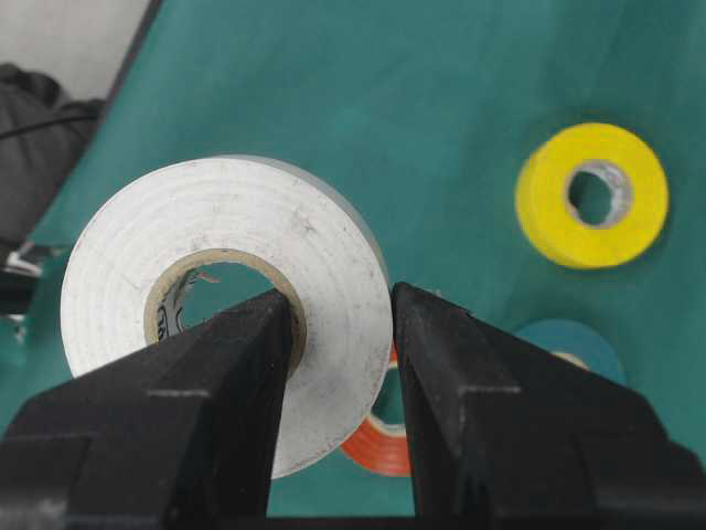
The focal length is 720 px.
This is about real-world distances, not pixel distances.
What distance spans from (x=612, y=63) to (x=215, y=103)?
0.675ft

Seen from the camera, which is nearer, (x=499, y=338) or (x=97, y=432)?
(x=97, y=432)

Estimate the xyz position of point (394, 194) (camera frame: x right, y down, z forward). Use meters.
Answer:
(0.023, -0.042, 0.365)

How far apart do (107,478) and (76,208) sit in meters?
0.301

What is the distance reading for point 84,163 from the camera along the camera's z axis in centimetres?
35.5

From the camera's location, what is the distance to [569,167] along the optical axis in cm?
34.8

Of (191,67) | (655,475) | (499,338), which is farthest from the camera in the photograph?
(191,67)

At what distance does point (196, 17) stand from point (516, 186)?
18.3 cm

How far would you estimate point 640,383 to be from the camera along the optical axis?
37.3cm

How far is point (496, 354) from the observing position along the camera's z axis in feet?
0.334

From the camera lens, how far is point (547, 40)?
1.212ft

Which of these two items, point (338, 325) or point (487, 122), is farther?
point (487, 122)

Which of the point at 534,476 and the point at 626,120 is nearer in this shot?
the point at 534,476

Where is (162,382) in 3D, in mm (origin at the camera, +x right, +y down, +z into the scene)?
(-24, 14, 92)

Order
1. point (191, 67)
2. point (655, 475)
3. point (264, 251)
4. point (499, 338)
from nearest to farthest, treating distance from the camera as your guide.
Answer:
point (655, 475) → point (499, 338) → point (264, 251) → point (191, 67)

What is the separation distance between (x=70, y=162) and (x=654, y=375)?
1.052 feet

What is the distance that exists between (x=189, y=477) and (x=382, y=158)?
29.8 cm

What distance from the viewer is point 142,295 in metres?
0.147

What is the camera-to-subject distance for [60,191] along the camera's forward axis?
35.6 centimetres

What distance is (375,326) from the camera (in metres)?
0.147

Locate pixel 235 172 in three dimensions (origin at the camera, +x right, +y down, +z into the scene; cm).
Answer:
(-2.2, -2.0, 14.0)

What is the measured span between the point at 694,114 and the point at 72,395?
37.2 cm

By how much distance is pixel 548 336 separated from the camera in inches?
13.91
